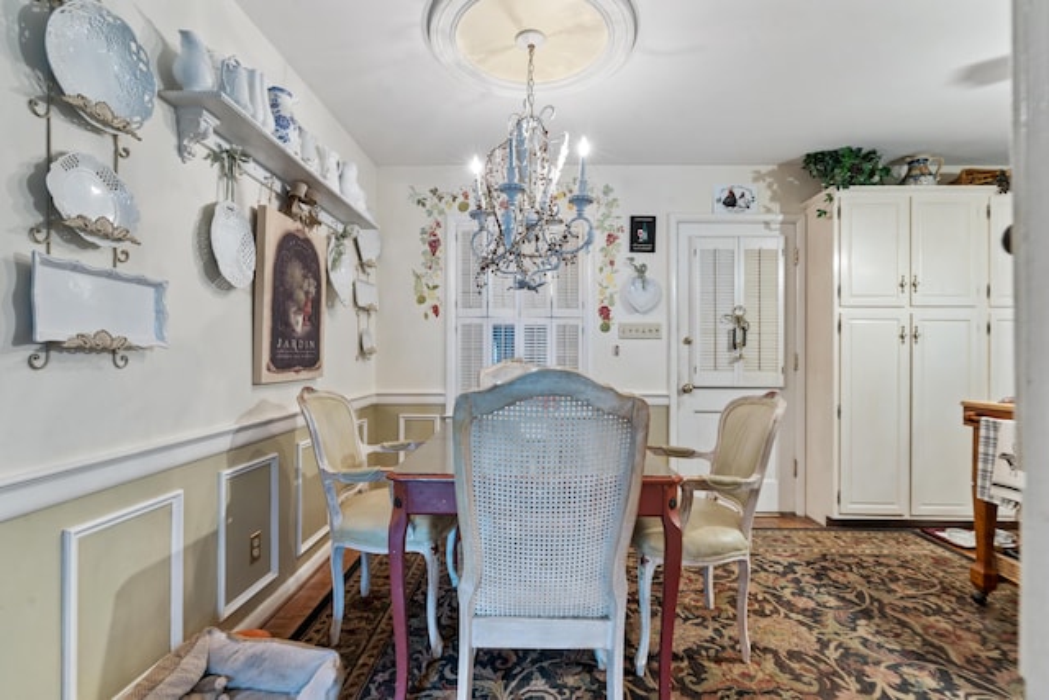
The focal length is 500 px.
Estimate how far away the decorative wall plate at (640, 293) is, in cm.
356.4
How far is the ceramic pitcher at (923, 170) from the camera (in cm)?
321.5
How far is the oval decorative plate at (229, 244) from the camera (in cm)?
186.9
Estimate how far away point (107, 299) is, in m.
1.252
